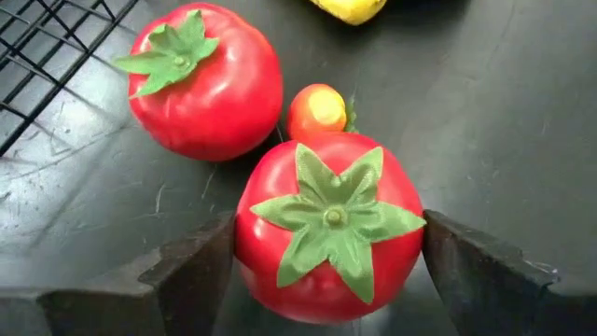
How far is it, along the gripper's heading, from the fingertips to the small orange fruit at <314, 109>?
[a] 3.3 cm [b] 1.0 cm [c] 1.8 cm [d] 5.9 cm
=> [a] 3.3 cm
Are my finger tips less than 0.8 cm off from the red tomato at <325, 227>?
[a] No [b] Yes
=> [a] No
